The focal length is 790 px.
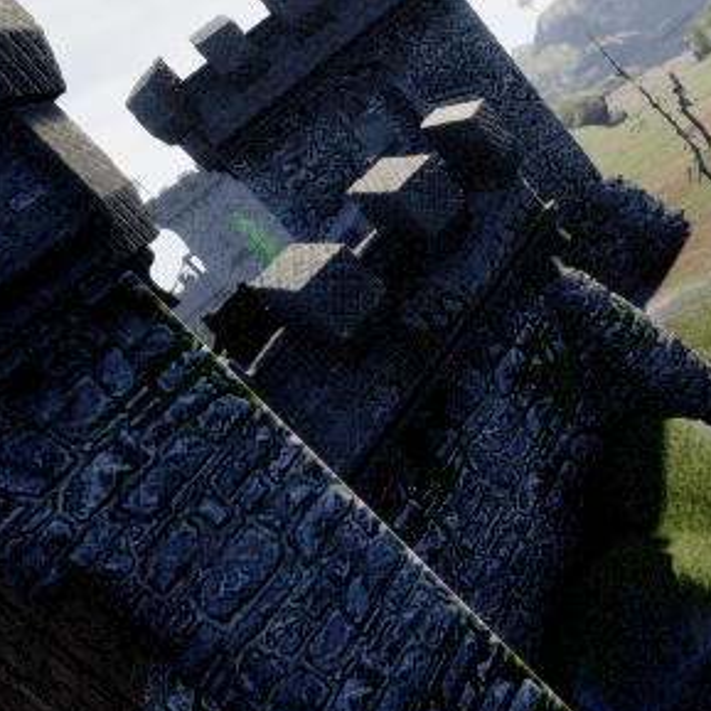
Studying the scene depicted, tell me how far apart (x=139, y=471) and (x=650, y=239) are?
2255cm

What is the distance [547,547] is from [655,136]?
39.3 meters

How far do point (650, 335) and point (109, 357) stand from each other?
14042mm

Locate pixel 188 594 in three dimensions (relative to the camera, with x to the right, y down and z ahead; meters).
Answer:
(-1.54, 2.26, 9.08)

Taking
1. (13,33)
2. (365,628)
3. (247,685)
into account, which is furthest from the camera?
(365,628)

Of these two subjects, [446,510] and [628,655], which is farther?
[446,510]

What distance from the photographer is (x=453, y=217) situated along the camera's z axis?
53.8 ft

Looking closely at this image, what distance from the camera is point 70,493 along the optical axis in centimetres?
868

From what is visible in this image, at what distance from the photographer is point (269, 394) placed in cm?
1472

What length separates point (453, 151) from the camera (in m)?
18.0

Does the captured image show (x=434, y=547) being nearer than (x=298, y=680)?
No

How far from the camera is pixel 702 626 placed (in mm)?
14438

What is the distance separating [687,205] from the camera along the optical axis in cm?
2886

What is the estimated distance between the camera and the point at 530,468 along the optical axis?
59.0ft

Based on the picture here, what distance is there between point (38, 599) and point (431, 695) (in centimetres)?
448

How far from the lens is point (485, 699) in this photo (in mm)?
10543

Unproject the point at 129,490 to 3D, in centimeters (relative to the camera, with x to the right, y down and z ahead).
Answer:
(-213, 122, 893)

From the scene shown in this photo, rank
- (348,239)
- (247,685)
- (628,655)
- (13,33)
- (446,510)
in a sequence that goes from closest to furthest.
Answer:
(13,33), (247,685), (628,655), (446,510), (348,239)

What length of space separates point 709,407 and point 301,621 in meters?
13.4

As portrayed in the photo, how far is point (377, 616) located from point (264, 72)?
19.4 m

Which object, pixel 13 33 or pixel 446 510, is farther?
pixel 446 510

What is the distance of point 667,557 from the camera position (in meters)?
15.4

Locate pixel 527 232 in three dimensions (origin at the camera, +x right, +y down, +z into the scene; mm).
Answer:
(4082, -2904, 18240)
